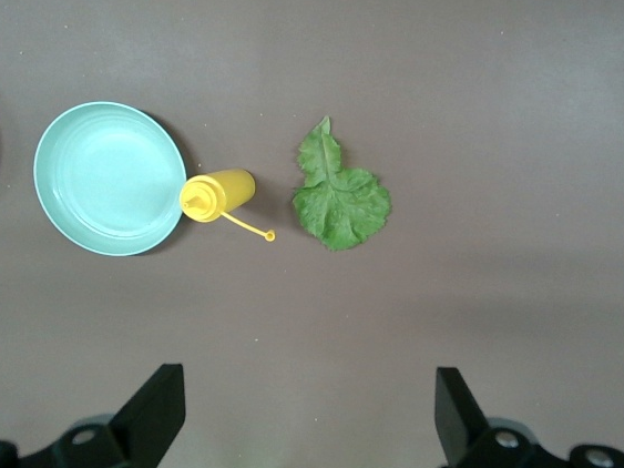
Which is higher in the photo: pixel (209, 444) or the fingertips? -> the fingertips
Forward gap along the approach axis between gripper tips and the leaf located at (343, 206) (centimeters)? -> 40.6 centimeters
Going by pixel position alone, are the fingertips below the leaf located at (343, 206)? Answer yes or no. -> yes
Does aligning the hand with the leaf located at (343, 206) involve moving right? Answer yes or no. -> yes
